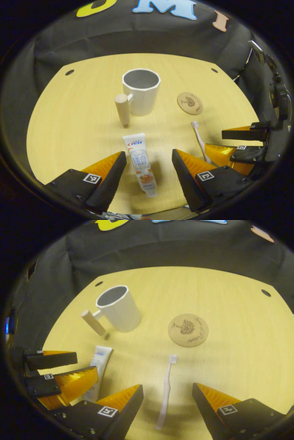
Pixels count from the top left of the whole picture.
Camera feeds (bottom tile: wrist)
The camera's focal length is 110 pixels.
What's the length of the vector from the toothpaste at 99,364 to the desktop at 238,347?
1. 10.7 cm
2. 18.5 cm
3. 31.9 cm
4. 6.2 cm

3

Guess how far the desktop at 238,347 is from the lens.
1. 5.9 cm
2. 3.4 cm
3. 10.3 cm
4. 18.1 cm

4

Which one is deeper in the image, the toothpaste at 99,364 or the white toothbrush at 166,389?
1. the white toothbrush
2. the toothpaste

2

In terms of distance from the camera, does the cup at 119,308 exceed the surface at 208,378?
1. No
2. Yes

2

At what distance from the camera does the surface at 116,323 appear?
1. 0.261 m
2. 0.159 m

1

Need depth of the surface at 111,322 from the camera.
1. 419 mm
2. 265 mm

2

